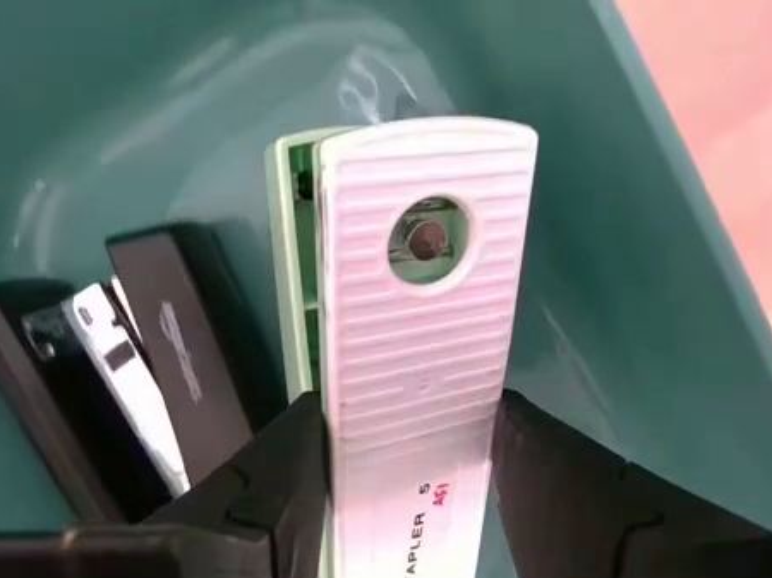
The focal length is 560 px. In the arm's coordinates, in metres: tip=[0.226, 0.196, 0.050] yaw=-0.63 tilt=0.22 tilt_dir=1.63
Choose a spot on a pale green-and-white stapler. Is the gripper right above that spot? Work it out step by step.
Pale green-and-white stapler: pixel (417, 292)
Spot straight below the gripper: (404, 411)
Error right in the image ≈ 0.003 m
Error up in the image ≈ 0.027 m
Image right, in the arm's axes = (cos(yaw), sin(yaw)) = (cos(-0.63), sin(-0.63)) = (0.808, -0.589)
Image up, in the arm's axes = (-sin(yaw), cos(yaw)) = (0.589, 0.808)
Move = error right × image right + error up × image up = 0.003 × (0.808, -0.589) + 0.027 × (0.589, 0.808) = (0.018, 0.020) m
New position = tip + move = (0.226, 0.196) + (0.018, 0.020) = (0.244, 0.216) m
Length of the move = √(0.018² + 0.020²) = 0.027 m
Lined up (within 0.02 m)? 0.027 ≥ 0.02, so no
